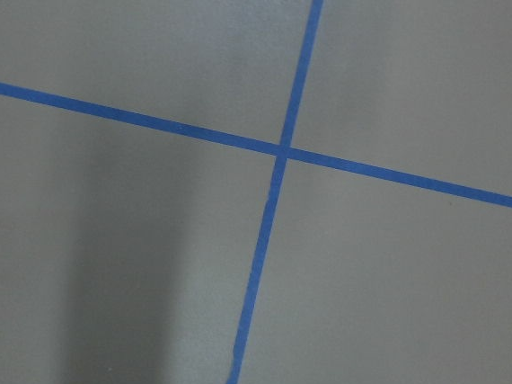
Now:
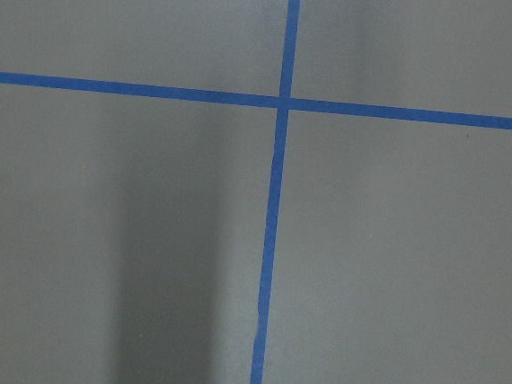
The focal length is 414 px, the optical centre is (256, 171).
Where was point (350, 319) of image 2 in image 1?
[322, 368]
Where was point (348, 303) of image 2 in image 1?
[321, 352]
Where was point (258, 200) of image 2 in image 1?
[247, 244]
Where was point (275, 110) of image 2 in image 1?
[273, 157]
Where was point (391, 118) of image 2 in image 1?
[382, 178]
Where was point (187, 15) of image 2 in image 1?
[199, 52]
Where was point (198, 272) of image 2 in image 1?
[179, 309]
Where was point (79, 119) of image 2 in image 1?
[75, 140]
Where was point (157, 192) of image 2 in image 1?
[147, 224]
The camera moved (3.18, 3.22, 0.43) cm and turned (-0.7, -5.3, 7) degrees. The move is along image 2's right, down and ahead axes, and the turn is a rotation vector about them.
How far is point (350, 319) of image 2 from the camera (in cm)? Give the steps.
Same point in image 1: (322, 368)
Lens distortion: small
Corrected for the turn = (322, 368) rotated by (0.7, 5.3, -7) degrees = (385, 354)
Disparity in x = 385 − 350 = 35 px
Pixels from centre = 385 − 256 = 129 px
Depth = (focal length × move right − pixels from centre × move ahead) ÷ disparity = (414 × 3.18 − 129 × 0.43) ÷ 35 = (1316.52 − 55.47) ÷ 35 = 1261.05 ÷ 35 = 36.0 cm
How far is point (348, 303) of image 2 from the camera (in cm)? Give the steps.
Same point in image 1: (321, 352)
Lens distortion: small
Corrected for the turn = (321, 352) rotated by (0.7, 5.3, -7) degrees = (382, 338)
Disparity in y = 338 − 303 = 35 px
Pixels from centre = 338 − 171 = 167 px
Depth = (focal length × move down − pixels from centre × move ahead) ÷ disparity = (414 × 3.22 − 167 × 0.43) ÷ 35 = (1333.08 − 71.81) ÷ 35 = 1261.27 ÷ 35 = 36.0 cm
